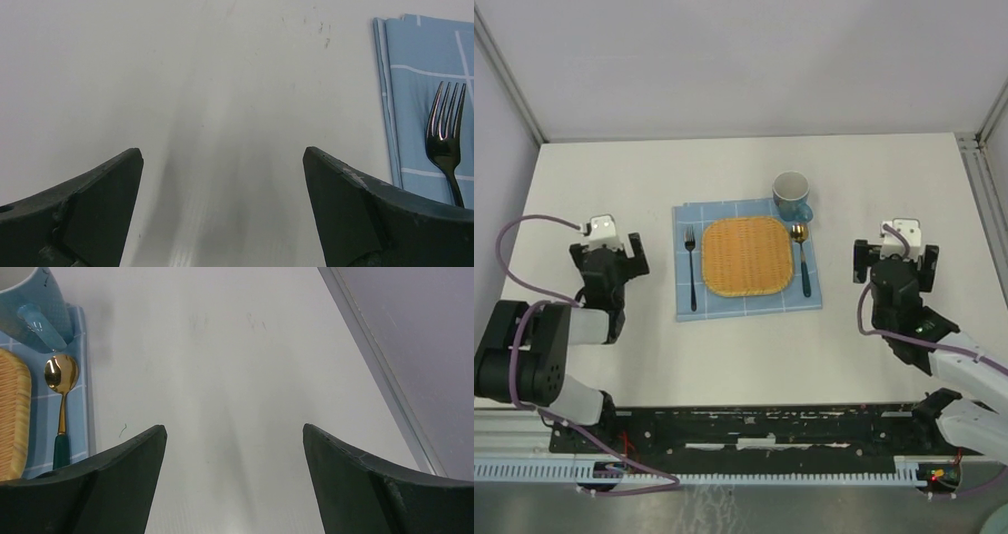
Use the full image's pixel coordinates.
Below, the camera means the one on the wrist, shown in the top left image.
Sideways move to line up with the fork at column 445, row 141, please. Measure in cm.

15.8 to the right

Would the fork at column 445, row 141 remain out ahead of the end effector after it moves 1 centimeter forward? Answer yes or no.

Yes.

